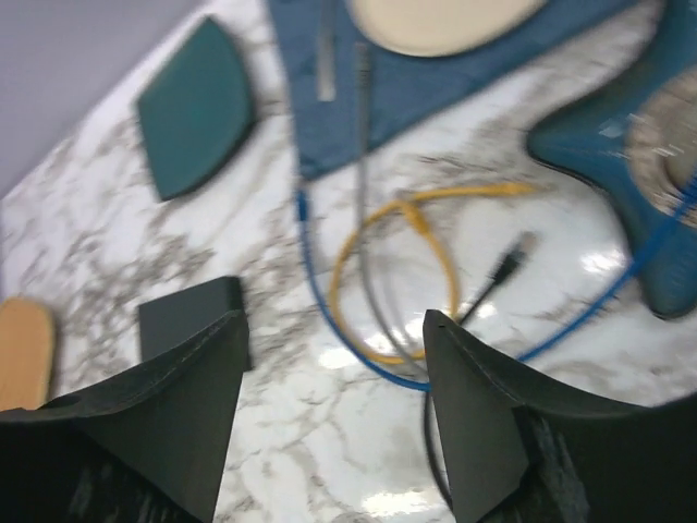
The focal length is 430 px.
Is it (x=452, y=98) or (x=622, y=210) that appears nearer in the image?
(x=622, y=210)

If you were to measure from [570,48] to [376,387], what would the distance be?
0.302m

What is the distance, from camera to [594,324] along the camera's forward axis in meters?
0.284

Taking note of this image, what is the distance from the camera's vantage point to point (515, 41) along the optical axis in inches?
12.57

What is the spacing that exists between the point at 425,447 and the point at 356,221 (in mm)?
198

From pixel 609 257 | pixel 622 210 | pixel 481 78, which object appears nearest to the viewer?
pixel 622 210

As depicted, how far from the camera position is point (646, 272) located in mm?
243

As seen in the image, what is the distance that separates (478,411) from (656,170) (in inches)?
10.14

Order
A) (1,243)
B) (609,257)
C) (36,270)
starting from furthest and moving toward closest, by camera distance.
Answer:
(1,243), (36,270), (609,257)

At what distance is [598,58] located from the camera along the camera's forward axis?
298 millimetres

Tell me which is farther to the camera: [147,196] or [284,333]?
[147,196]

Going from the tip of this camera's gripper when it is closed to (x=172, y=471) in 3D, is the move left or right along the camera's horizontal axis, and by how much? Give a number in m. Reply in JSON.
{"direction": "left", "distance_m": 0.030}

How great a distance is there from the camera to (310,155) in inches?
16.16

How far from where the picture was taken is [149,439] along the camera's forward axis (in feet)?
0.248

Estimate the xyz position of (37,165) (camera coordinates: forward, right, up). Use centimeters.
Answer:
(75.8, -56.3, 17.7)

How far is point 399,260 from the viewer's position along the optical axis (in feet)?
1.195

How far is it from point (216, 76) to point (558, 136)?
379mm

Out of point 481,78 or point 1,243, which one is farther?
point 1,243

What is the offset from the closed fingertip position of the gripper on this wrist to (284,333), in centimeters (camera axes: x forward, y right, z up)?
(27.3, -6.0, -5.0)

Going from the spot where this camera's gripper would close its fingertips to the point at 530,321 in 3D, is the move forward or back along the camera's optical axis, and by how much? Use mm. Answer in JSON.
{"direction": "forward", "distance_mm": 156}

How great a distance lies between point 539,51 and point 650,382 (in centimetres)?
24.1

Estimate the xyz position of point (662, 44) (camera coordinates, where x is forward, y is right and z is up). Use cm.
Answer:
(25.1, 18.5, 13.0)

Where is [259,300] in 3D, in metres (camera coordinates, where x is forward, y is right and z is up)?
(0.444, -0.095, -0.038)

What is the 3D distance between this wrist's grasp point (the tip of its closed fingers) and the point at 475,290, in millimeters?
206

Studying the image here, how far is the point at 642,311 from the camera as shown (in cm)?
27.1

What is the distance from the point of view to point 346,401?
1.240 ft
